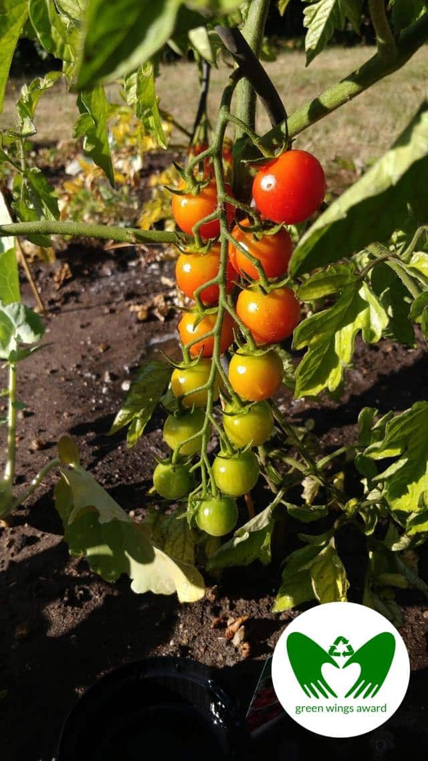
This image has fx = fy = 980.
Determine the physical width of the orange tomato at (261,252). Give it in millimetres.
=> 25
Tell me how wide the green unripe tomato at (248,424) is. Give it in millimetres.
=> 21
how wide the cherry tomato at (289,187) is? Give it in millimetres.
=> 29
What's the span of the truss of tomatoes at (254,311) along its longest direction? Give it in millimetres.
=> 153
I'd like to know which is nearer the camera: the sunlit leaf at (119,540) or the truss of tomatoes at (254,311).
=> truss of tomatoes
